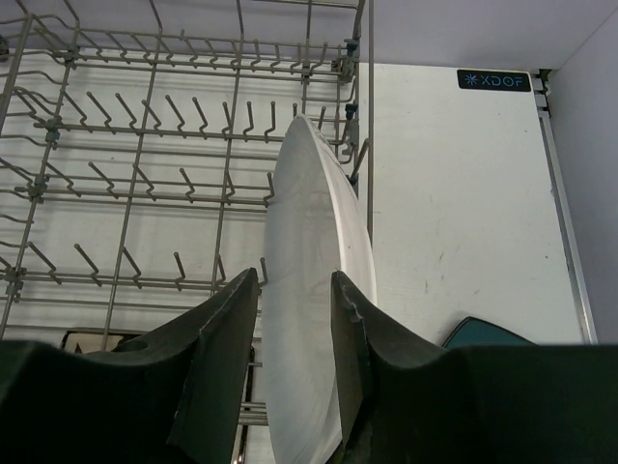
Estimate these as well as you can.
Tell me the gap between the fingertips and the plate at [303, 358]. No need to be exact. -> 0.14 metres
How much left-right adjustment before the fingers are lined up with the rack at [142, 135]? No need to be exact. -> left 0.21 metres
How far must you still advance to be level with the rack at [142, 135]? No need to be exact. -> 0.32 metres
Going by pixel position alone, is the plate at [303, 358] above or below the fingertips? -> below
